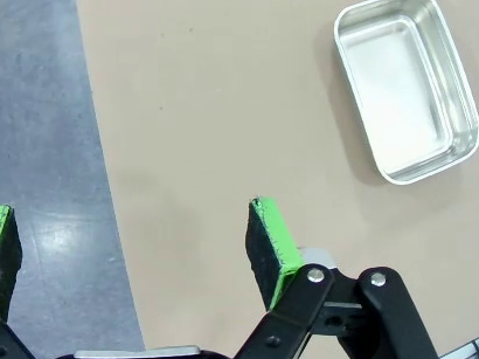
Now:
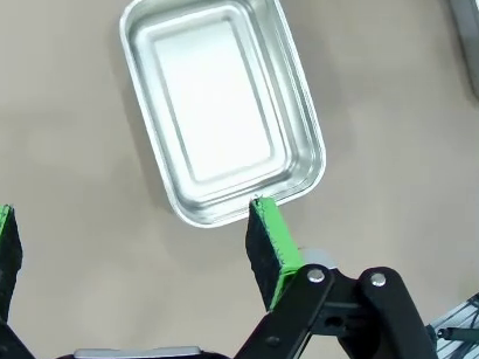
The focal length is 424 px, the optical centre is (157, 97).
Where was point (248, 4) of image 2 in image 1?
[415, 17]
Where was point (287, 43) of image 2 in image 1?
[449, 44]
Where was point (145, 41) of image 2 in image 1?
[343, 47]
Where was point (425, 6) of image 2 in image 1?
out of view
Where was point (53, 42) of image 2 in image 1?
[269, 48]
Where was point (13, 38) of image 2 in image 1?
[236, 44]
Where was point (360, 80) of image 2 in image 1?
out of view
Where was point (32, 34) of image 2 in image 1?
[251, 42]
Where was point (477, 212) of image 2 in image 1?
out of view
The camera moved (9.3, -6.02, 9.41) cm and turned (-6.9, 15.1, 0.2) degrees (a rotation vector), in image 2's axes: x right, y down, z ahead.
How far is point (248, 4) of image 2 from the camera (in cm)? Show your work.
In image 1: (415, 17)
Lens distortion: too large to triangulate
Depth ≈ 37.2 cm
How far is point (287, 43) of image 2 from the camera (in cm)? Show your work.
In image 1: (449, 44)
Lens distortion: too large to triangulate
Depth ≈ 32.8 cm
